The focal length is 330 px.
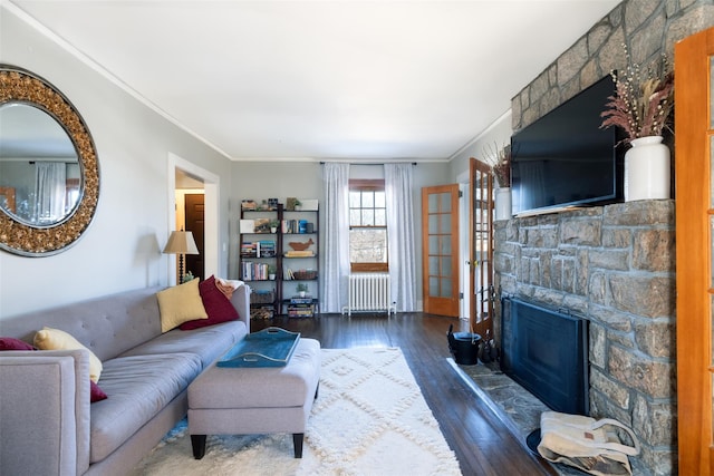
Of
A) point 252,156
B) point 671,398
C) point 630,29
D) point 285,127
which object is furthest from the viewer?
point 252,156

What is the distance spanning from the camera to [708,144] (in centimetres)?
144

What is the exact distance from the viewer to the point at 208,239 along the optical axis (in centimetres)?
512

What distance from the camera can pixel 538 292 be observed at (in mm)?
2621

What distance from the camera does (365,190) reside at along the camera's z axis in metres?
5.80

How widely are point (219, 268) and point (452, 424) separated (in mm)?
4116

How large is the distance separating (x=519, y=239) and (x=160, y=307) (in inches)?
129

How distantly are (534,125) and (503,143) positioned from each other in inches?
48.3

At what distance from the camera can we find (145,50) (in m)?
2.44

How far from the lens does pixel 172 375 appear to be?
2.03 metres

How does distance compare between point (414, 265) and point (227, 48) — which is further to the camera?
point (414, 265)

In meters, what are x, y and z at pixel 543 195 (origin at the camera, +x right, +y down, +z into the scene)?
(1.39, -0.32, 2.46)

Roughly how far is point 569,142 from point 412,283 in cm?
377

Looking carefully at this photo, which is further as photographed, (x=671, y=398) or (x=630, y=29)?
(x=630, y=29)

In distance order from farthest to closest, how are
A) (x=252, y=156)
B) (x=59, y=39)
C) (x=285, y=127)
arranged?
(x=252, y=156), (x=285, y=127), (x=59, y=39)

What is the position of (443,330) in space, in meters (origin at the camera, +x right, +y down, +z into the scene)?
(1.19, 1.27, 4.54)

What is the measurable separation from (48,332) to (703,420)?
321cm

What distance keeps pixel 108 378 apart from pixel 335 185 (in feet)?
13.8

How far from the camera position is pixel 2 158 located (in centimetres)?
192

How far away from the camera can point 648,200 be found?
1619 mm

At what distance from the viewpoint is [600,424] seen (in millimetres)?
1825

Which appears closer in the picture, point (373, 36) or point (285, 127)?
point (373, 36)

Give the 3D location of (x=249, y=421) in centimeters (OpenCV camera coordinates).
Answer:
(-62, 105, 189)
